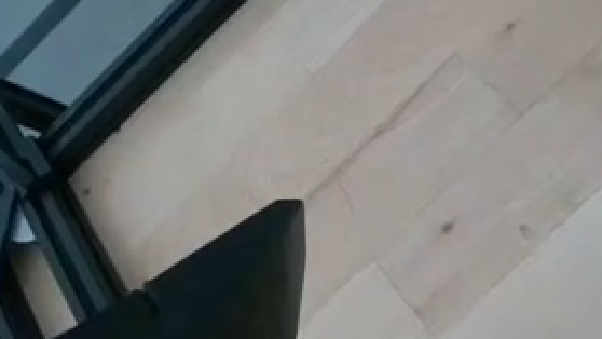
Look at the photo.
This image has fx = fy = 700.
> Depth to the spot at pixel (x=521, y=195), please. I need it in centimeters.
29.5 cm
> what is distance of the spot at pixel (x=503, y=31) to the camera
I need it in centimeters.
31.5 cm
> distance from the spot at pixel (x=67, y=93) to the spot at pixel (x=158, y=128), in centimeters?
135.9 cm
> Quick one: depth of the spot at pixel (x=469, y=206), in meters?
0.306 m
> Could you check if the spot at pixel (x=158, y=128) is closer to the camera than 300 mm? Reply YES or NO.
NO
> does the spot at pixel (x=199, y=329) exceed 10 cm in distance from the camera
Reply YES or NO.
NO
